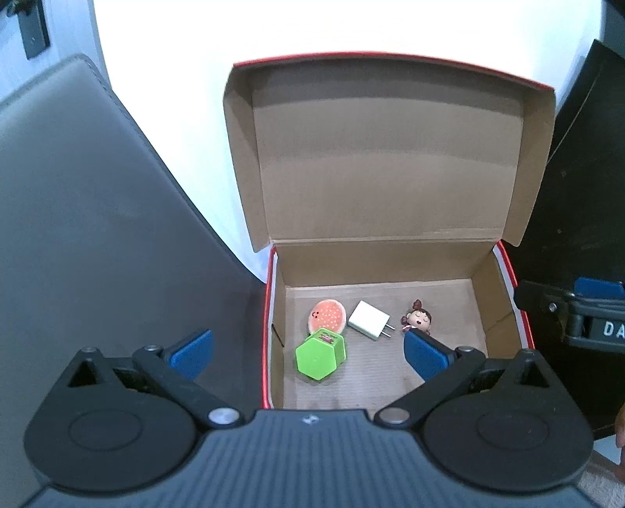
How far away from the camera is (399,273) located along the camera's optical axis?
0.39 metres

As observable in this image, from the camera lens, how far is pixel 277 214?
329 millimetres

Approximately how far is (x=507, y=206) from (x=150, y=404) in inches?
13.20

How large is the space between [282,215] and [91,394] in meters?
0.29

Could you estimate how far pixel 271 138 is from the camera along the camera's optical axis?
266mm

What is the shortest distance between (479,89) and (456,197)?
0.12 m

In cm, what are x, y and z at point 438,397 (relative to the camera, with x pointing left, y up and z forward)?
(-3.3, -3.4, 6.5)

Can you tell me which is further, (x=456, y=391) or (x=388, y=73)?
(x=388, y=73)

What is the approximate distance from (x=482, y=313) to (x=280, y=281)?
0.29 metres

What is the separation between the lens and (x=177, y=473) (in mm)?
41

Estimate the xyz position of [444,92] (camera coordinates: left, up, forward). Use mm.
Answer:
(-122, 157, 207)

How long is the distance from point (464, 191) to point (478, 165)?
3.2 cm

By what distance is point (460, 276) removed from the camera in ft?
1.27

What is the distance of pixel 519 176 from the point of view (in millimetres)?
231

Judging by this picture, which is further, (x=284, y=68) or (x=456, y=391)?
(x=284, y=68)

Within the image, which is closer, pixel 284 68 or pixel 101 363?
pixel 101 363

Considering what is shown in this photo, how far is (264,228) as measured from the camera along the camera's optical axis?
0.33m

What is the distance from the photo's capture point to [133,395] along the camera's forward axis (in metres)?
0.06

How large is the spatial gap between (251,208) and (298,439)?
26.0 cm

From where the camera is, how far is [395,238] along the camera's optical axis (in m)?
0.33

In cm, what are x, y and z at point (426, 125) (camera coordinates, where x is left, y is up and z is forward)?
(-11.0, 13.2, 23.5)

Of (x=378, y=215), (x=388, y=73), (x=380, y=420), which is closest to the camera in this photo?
(x=380, y=420)

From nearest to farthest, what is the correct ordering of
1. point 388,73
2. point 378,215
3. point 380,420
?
point 380,420
point 388,73
point 378,215
